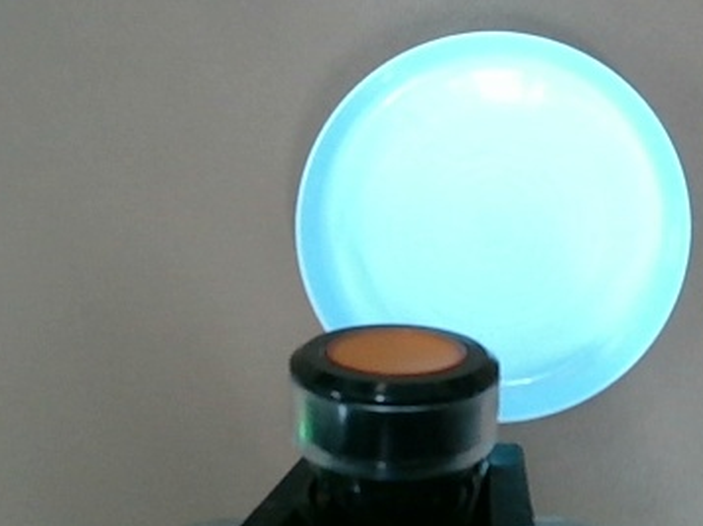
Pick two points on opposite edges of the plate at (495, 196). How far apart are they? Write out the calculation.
Physical span ≈ 18.7 cm
Edges: (327, 123), (674, 305)
Apparent span = sqrt((674 - 327)^2 + (305 - 123)^2) = 392 px
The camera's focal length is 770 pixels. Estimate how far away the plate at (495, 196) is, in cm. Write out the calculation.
Depth = focal length * physical span / apparent span = 770 * 18.7 / 392 = 36.7 cm
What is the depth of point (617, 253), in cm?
37.4
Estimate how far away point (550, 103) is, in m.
0.367
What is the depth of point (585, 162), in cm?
36.9
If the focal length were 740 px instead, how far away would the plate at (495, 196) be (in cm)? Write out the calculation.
Depth = focal length * physical span / apparent span = 740 * 18.7 / 392 = 35.3 cm
